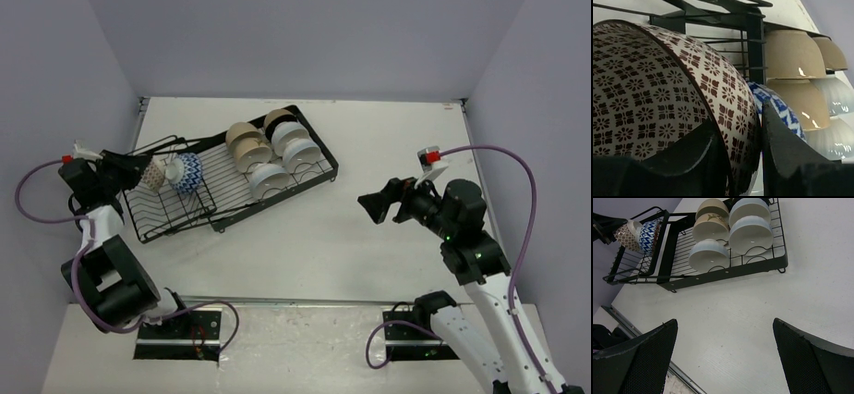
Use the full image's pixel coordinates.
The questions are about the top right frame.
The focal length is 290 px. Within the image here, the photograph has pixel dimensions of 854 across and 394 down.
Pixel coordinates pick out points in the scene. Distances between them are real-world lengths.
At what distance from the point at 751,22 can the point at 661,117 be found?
0.125 m

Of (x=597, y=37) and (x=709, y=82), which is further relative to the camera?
(x=597, y=37)

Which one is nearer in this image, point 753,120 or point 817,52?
point 753,120

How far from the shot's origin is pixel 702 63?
11.4 cm

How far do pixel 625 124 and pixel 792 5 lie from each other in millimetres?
506

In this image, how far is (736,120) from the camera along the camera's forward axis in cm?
11.0

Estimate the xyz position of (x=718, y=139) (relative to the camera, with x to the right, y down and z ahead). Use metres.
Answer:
(-0.001, 0.013, 0.099)

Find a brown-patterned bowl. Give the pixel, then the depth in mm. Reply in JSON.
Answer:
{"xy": [641, 90], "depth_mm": 173}

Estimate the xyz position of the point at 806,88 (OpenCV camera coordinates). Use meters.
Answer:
(0.114, -0.013, 0.390)

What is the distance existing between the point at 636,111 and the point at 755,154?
0.286ft

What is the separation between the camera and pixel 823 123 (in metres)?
0.386

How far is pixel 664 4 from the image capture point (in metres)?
0.331

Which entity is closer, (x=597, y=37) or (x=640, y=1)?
(x=597, y=37)

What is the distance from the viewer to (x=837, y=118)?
1.641ft

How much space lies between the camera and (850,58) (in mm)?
813

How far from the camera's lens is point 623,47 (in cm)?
14.5

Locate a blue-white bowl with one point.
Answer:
[779, 105]

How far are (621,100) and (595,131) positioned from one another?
0.077 ft

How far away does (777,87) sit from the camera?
0.388m
